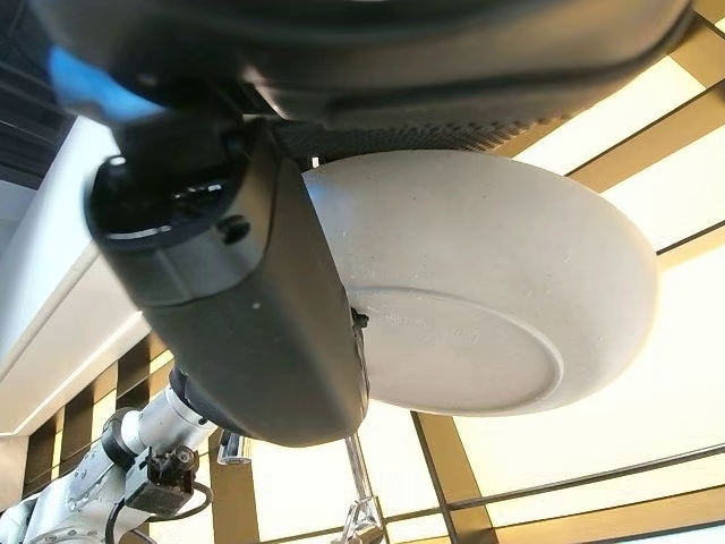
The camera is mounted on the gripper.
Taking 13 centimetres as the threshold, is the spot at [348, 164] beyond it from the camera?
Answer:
no
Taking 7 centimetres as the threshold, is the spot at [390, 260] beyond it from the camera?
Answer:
yes
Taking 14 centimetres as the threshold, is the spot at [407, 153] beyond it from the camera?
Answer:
no
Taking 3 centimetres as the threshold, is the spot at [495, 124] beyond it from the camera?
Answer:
yes
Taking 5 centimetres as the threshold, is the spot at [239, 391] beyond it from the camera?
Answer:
yes
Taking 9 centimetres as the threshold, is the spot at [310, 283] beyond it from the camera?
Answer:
no
